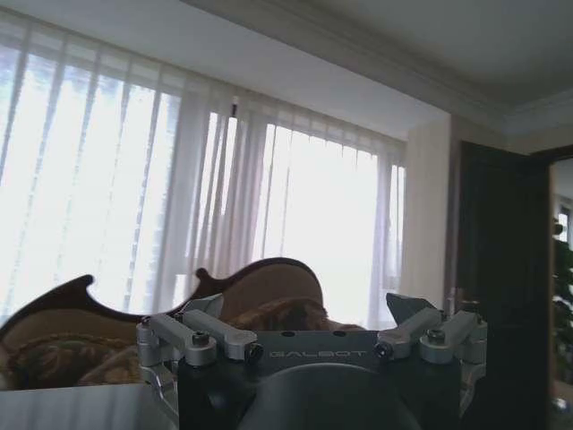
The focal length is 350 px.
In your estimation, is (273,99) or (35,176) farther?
(273,99)

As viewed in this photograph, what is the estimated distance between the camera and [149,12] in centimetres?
180.5

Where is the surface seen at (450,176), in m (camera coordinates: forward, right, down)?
(2.473, 1.142, -0.296)

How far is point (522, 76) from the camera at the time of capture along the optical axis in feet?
7.86

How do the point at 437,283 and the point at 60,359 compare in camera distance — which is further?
the point at 437,283

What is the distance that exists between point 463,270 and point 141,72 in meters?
2.55

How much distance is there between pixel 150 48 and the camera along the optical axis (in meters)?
2.19

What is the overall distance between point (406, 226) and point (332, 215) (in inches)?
25.35

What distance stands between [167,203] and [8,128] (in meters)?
0.99

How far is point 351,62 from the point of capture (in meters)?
2.13

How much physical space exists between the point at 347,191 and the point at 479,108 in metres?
1.22

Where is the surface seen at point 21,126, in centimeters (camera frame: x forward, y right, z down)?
(207.0, -157.8, -54.6)

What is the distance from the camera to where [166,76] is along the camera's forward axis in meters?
2.48

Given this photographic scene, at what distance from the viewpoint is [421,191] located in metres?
2.69

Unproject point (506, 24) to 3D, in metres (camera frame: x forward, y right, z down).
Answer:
(1.922, 1.195, -1.066)

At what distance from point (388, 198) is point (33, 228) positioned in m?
2.85

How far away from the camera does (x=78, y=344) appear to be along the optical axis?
1432mm

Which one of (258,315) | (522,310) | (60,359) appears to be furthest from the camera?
(522,310)

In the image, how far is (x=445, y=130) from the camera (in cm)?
256.6

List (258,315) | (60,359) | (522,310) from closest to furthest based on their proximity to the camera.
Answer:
(60,359) < (258,315) < (522,310)

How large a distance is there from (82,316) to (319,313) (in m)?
1.16

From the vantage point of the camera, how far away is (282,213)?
288.2cm

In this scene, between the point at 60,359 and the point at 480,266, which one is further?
the point at 480,266
